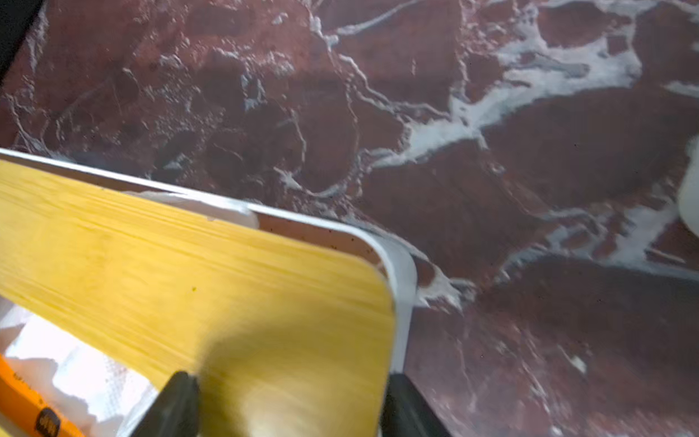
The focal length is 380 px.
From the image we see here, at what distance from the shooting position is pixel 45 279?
11.8 centimetres

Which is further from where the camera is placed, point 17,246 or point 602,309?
point 602,309

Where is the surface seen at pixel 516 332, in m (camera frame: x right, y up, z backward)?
(0.066, -0.042, -0.172)

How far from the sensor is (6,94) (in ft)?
0.889

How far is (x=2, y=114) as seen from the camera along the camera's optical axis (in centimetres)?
27.0

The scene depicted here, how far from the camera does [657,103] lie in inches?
6.46

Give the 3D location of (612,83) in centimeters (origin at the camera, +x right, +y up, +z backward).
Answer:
(10.6, 5.2, -16.8)

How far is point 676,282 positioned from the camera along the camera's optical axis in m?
0.160

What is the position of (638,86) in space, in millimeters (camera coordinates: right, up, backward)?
(113, 50, -166)

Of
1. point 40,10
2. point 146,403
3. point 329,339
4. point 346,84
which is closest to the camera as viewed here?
point 329,339

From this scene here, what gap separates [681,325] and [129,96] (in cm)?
30.1

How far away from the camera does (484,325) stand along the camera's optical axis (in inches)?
6.88

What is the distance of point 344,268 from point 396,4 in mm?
155

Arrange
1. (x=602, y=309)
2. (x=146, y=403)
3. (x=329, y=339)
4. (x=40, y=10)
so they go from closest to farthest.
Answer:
1. (x=329, y=339)
2. (x=146, y=403)
3. (x=602, y=309)
4. (x=40, y=10)

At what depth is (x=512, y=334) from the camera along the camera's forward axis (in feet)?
0.565

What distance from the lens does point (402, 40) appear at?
19.0cm

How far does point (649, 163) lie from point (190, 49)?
0.783 feet

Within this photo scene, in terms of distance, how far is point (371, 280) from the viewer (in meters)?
0.089

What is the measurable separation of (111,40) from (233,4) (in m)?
0.105

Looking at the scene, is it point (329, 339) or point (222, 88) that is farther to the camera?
point (222, 88)

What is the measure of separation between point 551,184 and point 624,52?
5.7 cm

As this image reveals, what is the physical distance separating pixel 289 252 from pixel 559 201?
0.413 feet

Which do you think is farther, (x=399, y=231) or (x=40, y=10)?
(x=40, y=10)
